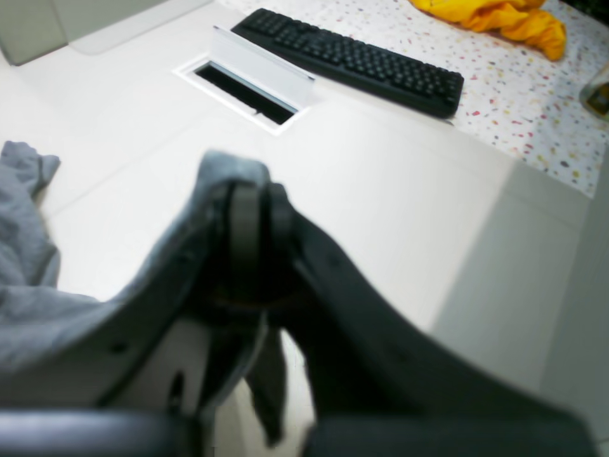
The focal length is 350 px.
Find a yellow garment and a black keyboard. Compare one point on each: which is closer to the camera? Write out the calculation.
Yellow garment: pixel (526, 24), depth ~ 70.4 cm
Black keyboard: pixel (403, 80), depth ~ 59.7 cm
Compare the depths: 59.7 < 70.4
Closer: black keyboard
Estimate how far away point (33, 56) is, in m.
0.578
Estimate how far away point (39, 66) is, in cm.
57.6
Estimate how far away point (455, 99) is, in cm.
57.9
